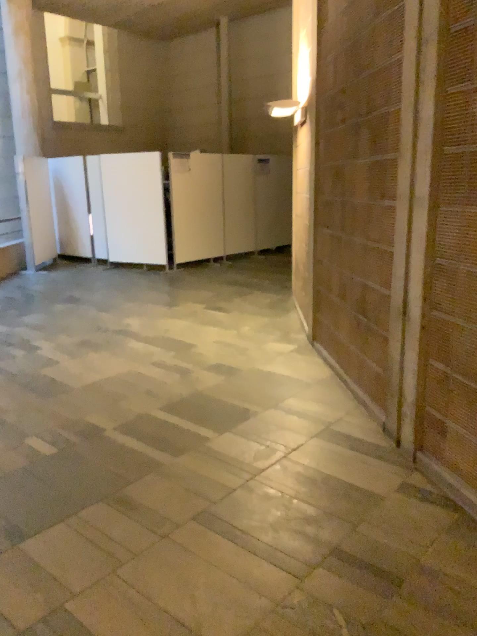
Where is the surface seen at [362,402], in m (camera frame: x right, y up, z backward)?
(0.84, -0.61, -3.56)

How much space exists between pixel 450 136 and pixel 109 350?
329 centimetres

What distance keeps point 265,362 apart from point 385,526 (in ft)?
7.04

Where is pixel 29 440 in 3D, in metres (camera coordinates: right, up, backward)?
(-1.22, -0.76, -3.14)

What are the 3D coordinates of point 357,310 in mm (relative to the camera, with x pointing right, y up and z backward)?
(824, 3, -3650)

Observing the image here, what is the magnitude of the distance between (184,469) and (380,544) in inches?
41.7

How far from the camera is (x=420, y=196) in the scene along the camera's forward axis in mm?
2625

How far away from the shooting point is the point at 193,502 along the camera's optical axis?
2.51 m

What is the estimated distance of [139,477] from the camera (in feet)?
8.94

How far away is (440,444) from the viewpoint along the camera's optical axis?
263 centimetres

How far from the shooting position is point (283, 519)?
2.37 m

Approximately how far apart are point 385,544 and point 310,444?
2.86 ft

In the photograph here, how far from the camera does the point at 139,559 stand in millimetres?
2137

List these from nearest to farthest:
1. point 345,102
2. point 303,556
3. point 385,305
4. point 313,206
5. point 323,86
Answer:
point 303,556
point 385,305
point 345,102
point 323,86
point 313,206

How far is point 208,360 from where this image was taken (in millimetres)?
4418

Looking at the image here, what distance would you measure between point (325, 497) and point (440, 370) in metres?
0.83

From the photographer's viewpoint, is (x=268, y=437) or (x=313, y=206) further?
(x=313, y=206)

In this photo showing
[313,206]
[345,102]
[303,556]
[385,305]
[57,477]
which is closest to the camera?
[303,556]

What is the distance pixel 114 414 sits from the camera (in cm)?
345

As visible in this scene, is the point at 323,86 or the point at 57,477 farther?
the point at 323,86

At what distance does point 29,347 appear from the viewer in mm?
4805

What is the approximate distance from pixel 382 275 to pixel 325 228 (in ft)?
4.33

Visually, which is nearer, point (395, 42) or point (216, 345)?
point (395, 42)
